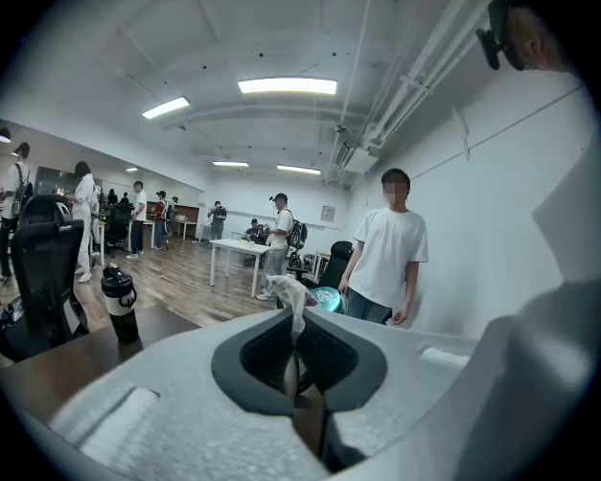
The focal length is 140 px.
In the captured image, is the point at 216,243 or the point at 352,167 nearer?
the point at 216,243

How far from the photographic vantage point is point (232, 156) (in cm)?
433.1

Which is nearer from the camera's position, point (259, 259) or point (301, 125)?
point (259, 259)

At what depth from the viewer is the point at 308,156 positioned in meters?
3.923

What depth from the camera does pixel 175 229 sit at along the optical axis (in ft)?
15.883

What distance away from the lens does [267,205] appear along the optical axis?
16.062 feet

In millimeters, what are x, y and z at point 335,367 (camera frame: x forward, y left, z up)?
(62, -19, -68)

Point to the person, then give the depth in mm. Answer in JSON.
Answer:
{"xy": [387, 253], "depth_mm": 826}

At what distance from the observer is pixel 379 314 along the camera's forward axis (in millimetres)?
874

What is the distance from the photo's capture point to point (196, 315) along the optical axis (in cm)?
134.0

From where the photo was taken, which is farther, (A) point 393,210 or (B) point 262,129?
(B) point 262,129

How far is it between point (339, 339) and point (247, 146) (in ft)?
16.037

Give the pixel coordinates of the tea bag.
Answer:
(290, 296)

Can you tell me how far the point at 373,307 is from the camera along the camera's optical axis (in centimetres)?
87.8

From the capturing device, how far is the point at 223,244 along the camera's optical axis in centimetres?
207.5

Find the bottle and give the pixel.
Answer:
[119,304]

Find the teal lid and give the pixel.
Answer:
(328, 300)

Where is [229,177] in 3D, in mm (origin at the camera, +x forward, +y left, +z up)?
(4833, 2658, 2361)

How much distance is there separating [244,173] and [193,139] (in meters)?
2.115

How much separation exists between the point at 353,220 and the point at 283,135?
304.3 cm

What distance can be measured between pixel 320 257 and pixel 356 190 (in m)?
2.437
